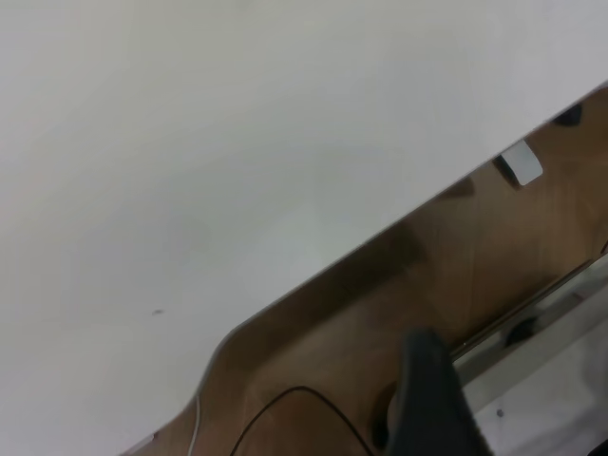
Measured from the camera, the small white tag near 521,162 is 134.3 cm away.
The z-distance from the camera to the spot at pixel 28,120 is 38.3 cm.
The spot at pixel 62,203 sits 37.2 cm from the camera.
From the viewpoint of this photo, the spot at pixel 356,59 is 40.8 cm away.
